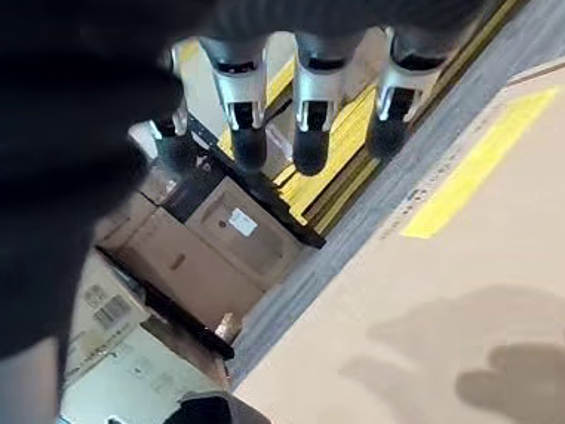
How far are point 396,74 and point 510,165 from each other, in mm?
175 millimeters
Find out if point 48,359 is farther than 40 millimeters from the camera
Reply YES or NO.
YES
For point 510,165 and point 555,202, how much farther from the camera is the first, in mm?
61 millimeters
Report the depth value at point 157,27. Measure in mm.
62 millimeters
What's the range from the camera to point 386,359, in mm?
238 millimeters
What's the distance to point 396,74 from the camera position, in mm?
159 millimeters
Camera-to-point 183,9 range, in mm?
63 millimeters
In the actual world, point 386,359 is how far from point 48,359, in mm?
195 millimeters
